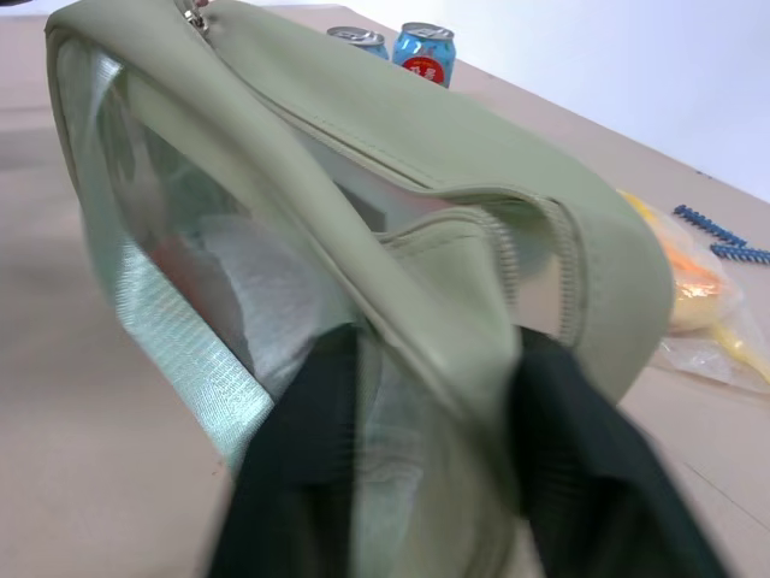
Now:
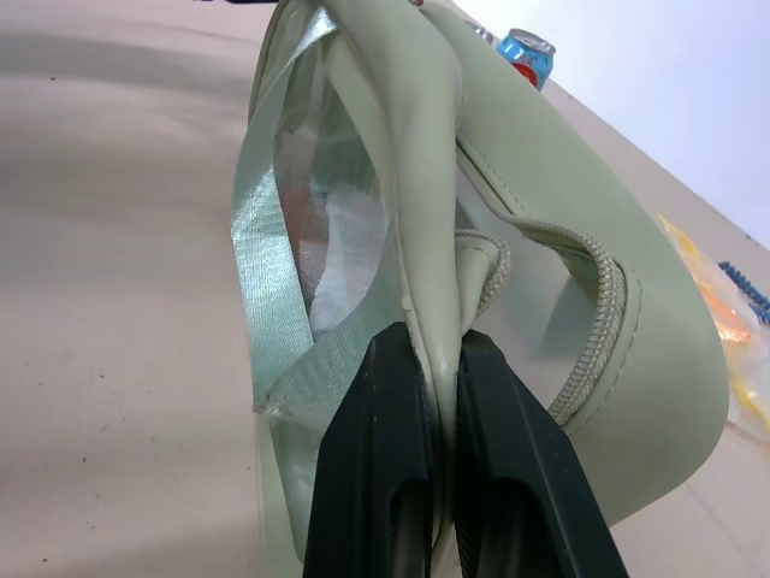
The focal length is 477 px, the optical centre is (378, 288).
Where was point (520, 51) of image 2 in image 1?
[417, 44]
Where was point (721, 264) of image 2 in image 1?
[676, 209]
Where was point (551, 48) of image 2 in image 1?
[449, 33]
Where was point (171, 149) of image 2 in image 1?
[61, 243]
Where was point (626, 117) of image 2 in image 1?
[548, 82]
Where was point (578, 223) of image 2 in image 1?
[396, 286]
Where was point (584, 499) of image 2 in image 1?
on the gripper
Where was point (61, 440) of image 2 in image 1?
out of view
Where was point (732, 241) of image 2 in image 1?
[684, 182]
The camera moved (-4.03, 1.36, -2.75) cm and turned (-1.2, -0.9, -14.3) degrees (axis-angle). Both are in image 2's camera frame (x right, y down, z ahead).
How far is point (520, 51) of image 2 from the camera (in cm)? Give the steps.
Match in image 1: (417, 44)
Lens distortion: small
Without the rotation = (417, 44) rotated by (1.2, 0.9, 14.3) degrees = (486, 49)
Shift in x = 486 - 520 = -34 px
Pixels from centre = 486 - 378 = 108 px
Depth = (focal length * move right - pixels from centre * move ahead) / shift = (477 * (-4.03) - 108 * (-2.75)) / (-34) = (-1922.31 - (-297)) / (-34) = -1625.31 / (-34) = 47.8 cm
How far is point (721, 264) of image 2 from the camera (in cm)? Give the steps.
Match in image 1: (676, 209)
Lens distortion: small
Without the rotation = (676, 209) rotated by (1.2, 0.9, 14.3) degrees = (699, 276)
Shift in x = 699 - 721 = -22 px
Pixels from centre = 699 - 378 = 321 px
Depth = (focal length * move right - pixels from centre * move ahead) / shift = (477 * (-4.03) - 321 * (-2.75)) / (-22) = (-1922.31 - (-882.75)) / (-22) = -1039.56 / (-22) = 47.3 cm
